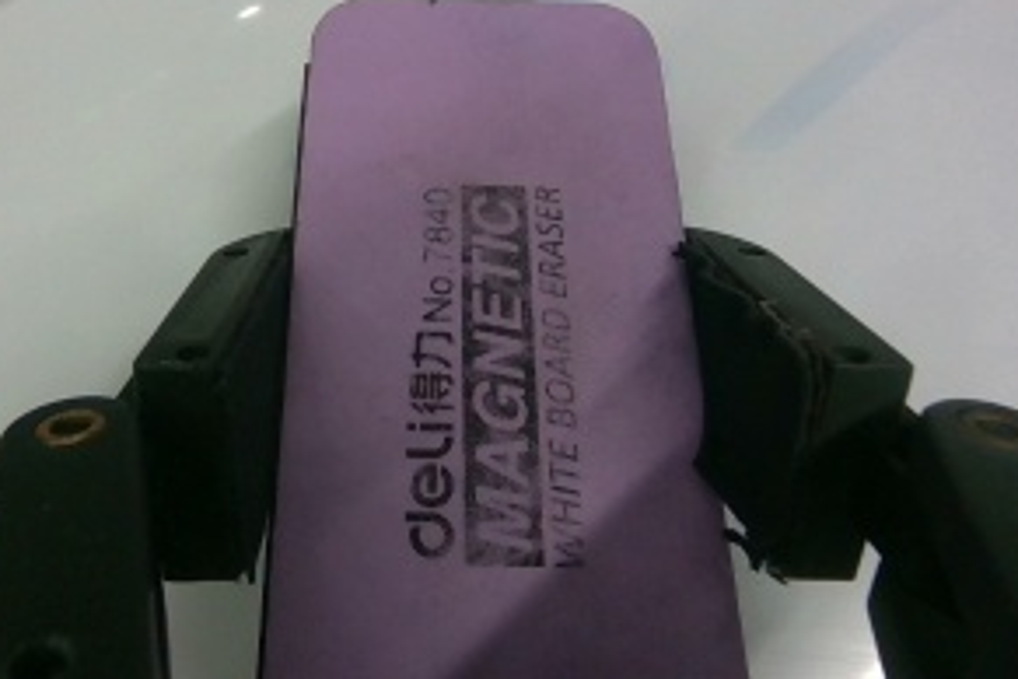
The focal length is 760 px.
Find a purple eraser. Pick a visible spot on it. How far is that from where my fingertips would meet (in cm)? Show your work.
Where the fingertips would meet: pixel (477, 313), depth ~ 11.4 cm
Purple eraser: pixel (502, 551), depth ~ 7.5 cm
Ahead = object depth - fingertip depth = 7.5 - 11.4 = -3.9 cm
Right of the fingertips ~ -0.1 cm
Down from the fingertips ~ 2.1 cm
Distance = sqrt(ahead**2 + right**2 + down**2) = sqrt((-3.9)**2 + (-0.1)**2 + 2.1**2) = 4.4 cm
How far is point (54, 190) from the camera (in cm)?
13.8
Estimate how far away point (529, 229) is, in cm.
8.9
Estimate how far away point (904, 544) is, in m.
0.062
